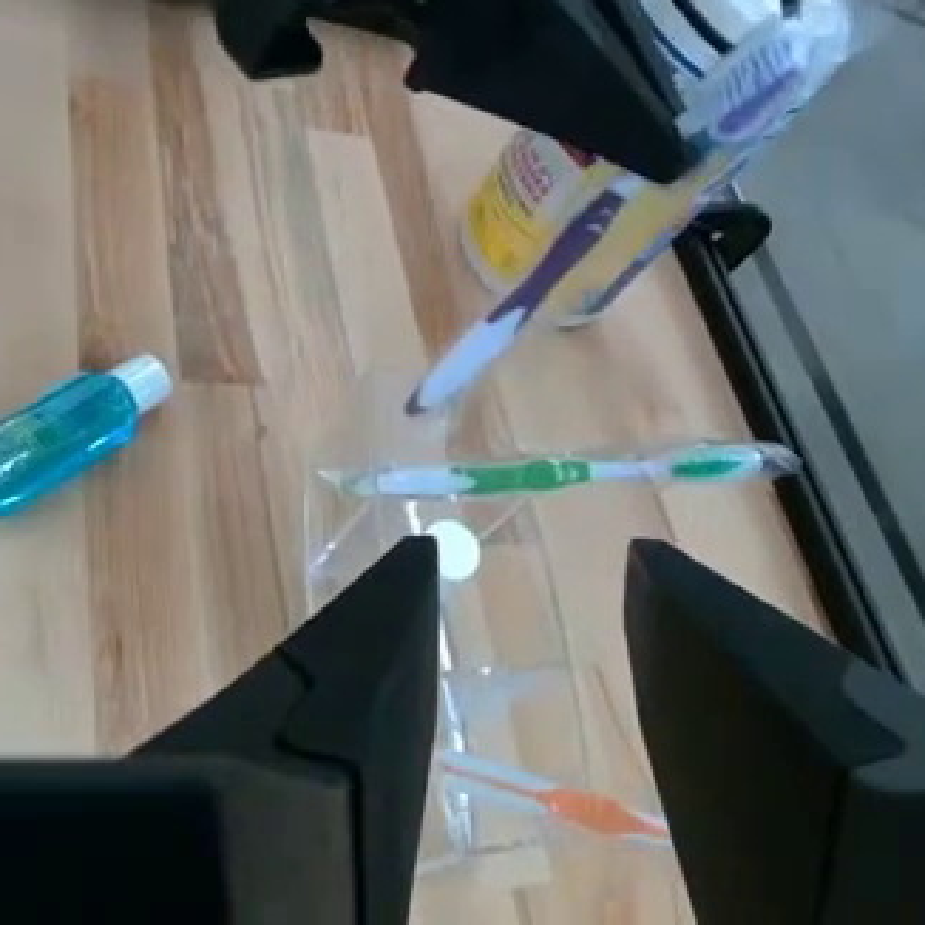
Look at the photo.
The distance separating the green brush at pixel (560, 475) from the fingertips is 24.6 cm.
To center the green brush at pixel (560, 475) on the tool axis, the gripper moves 3.3 cm right and 8.9 cm down.
